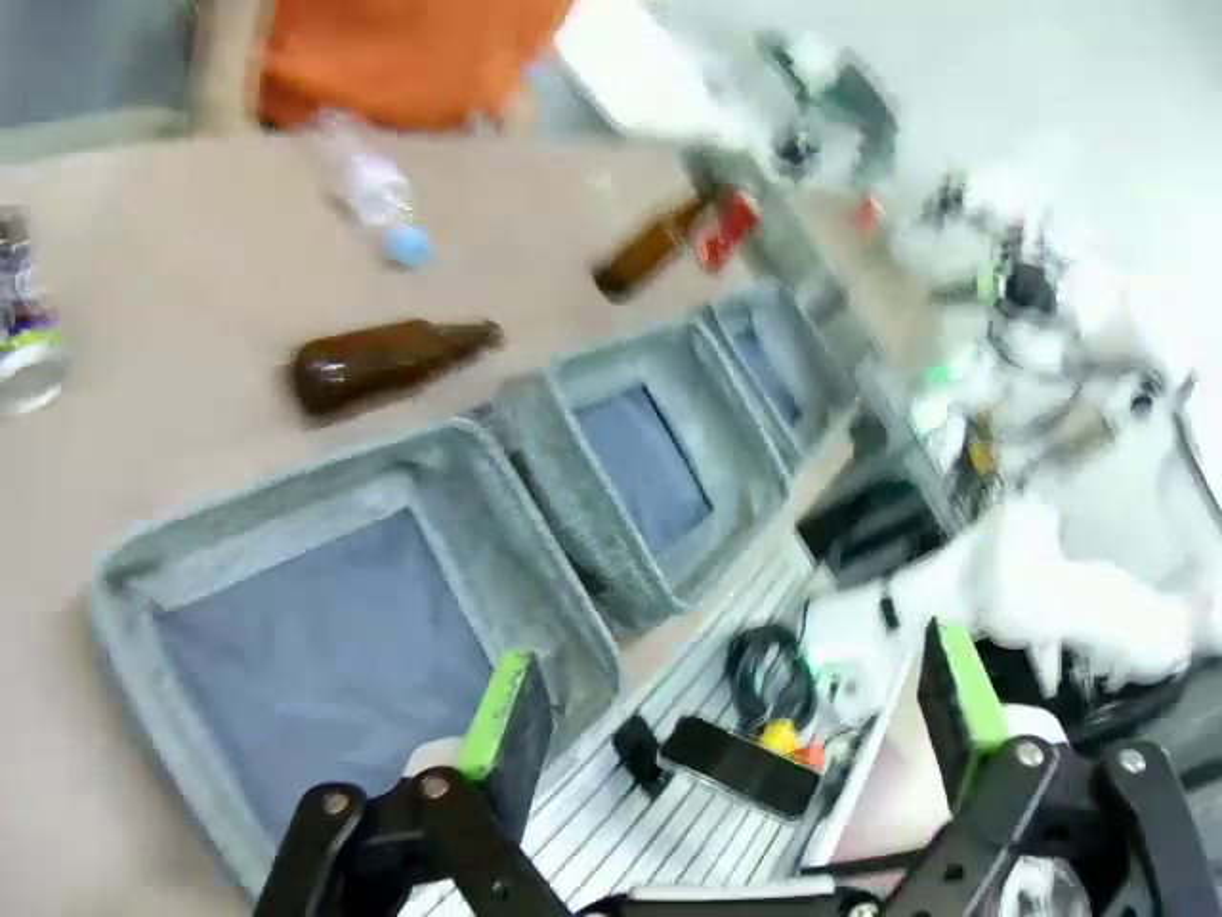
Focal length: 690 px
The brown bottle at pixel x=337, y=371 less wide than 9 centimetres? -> Yes
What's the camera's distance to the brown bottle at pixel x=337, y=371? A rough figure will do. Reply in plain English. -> 44 centimetres from the camera.
